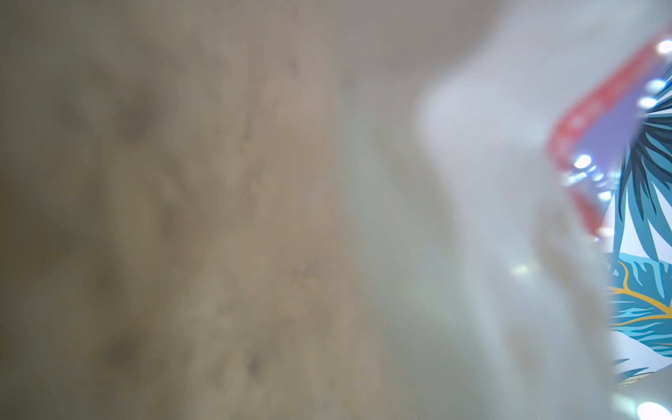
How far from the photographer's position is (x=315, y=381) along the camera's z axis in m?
0.07

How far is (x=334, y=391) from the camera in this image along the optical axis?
0.08m

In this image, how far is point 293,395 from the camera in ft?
0.21

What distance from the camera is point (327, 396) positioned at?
0.08 m
